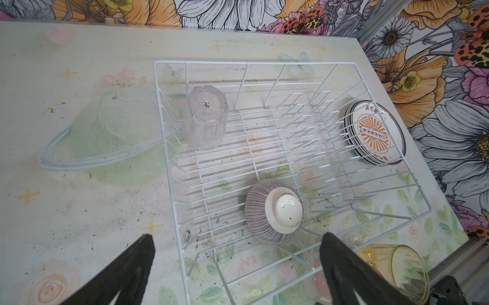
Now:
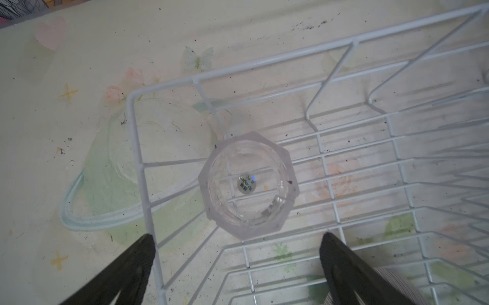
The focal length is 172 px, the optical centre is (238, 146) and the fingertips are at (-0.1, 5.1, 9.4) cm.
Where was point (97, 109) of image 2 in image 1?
[93, 87]
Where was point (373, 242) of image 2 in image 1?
[272, 177]
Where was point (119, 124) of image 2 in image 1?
[110, 98]
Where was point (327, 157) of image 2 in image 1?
[246, 130]
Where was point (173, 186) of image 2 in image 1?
[149, 141]
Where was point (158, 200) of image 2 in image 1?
[139, 146]
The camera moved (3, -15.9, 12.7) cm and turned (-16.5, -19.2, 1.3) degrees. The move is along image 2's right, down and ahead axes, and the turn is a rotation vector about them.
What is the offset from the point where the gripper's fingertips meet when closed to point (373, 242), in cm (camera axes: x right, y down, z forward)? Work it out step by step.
Same point in image 1: (272, 177)
Lens distortion: small
With the camera's turn undone = (272, 177) rotated by (16.5, 19.2, -1.3) degrees = (339, 126)
Disparity in y = 126 - 242 = -116 px
Pixels from centre = 126 - 146 = -20 px
Depth = (focal length * move down - pixels from centre * move ahead) / disparity = (172 * (-15.9) - (-20) * 12.7) / (-116) = (-2734.8 - (-254)) / (-116) = -2480.8 / (-116) = 21.4 cm
Right of the camera ~ 16.9 cm
Down from the camera ~ 11.2 cm
From the fingertips = (right, down, depth) - fingertips = (16.9, 11.2, 21.4) - (-0.1, 5.1, 9.4) = (17.0, 6.1, 12.0) cm
Between the fingers? no
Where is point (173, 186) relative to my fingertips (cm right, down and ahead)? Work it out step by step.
Same point in image 1: (149, 141)
Lens distortion: small
With the camera's turn undone = (149, 141) rotated by (16.5, 19.2, -1.3) degrees = (211, 94)
Disparity in y = 94 - 186 = -92 px
Pixels from centre = 94 - 146 = -52 px
Depth = (focal length * move down - pixels from centre * move ahead) / disparity = (172 * (-15.9) - (-52) * 12.7) / (-92) = (-2734.8 - (-660.4)) / (-92) = -2074.4 / (-92) = 22.5 cm
Right of the camera ~ -8.6 cm
Down from the camera ~ 4.9 cm
From the fingertips = (right, down, depth) - fingertips = (-8.6, 4.9, 22.5) - (-0.1, 5.1, 9.4) = (-8.5, -0.2, 13.1) cm
Between the fingers? no
